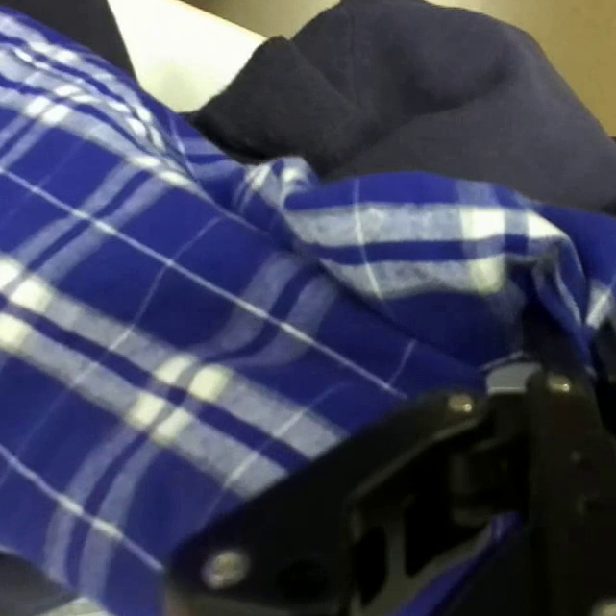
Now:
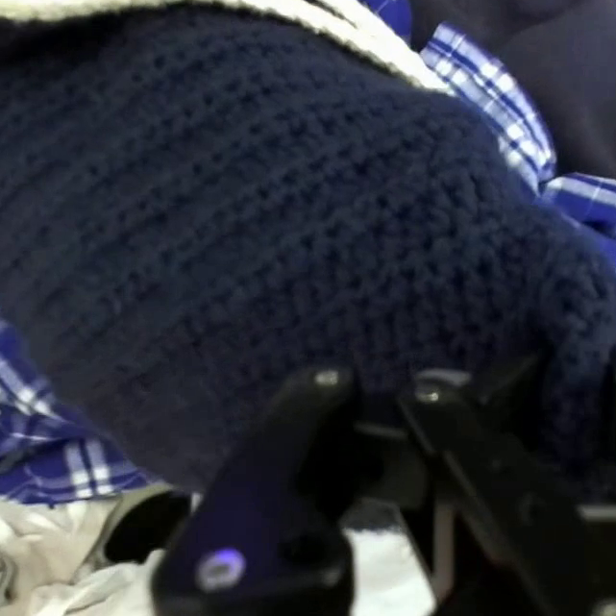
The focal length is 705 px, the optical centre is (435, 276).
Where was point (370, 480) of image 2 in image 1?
on the gripper
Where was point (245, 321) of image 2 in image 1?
out of view
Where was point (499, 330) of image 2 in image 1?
moved
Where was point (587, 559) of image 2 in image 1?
on the gripper
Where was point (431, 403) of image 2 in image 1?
on the gripper
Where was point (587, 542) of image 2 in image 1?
on the gripper
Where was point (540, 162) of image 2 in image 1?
hidden
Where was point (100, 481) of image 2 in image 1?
out of view
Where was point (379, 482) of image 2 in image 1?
on the gripper
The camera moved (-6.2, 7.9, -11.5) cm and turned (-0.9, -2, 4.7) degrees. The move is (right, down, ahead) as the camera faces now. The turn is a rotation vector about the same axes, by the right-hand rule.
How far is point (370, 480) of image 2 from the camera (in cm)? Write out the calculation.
Match in image 1: it moves with the camera, so can't triangulate
Estimated depth ≈ 10.0 cm
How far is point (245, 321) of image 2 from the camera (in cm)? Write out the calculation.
Match in image 1: out of view, so can't triangulate
Estimated depth ≈ 16.2 cm
